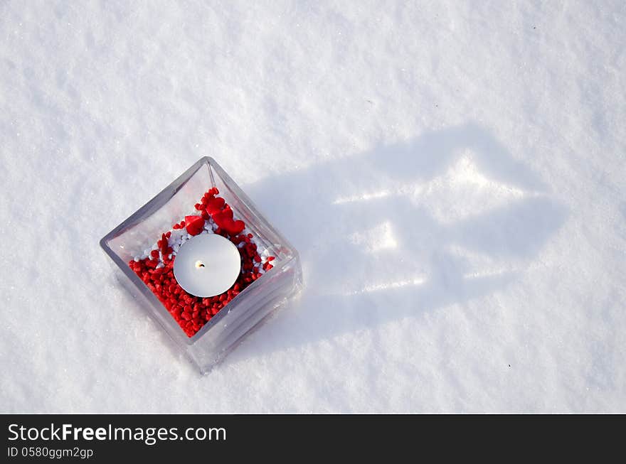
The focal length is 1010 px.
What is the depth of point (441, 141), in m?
0.608
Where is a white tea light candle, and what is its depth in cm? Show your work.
Position in the image: (207, 265)
Endpoints: (175, 278), (238, 252)
Apparent size = √((238 − 175)² + (278 − 252)²) = 68 px
Real size ≈ 3.7 cm
Depth = focal length × real size ÷ apparent size = 1010 × 3.7 ÷ 68 = 55.0 cm
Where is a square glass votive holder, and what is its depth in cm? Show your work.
Position in the image: (241, 303)
Endpoints: (156, 197), (256, 327)
Apparent size = √((256 − 156)² + (327 − 197)²) = 164 px
Real size ≈ 9.0 cm
Depth = focal length × real size ÷ apparent size = 1010 × 9.0 ÷ 164 = 55.4 cm
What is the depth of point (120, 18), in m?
0.627
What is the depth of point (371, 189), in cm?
60.0
